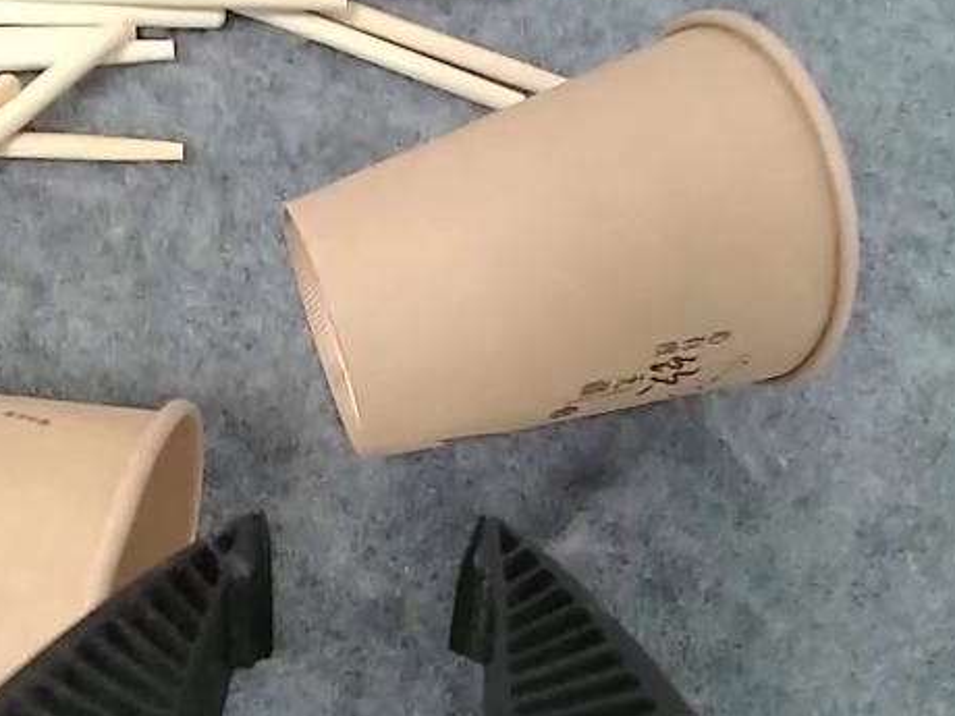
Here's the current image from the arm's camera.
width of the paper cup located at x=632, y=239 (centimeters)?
5.9
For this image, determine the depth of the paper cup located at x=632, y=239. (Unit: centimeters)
15.6
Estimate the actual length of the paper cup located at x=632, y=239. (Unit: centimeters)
10.4
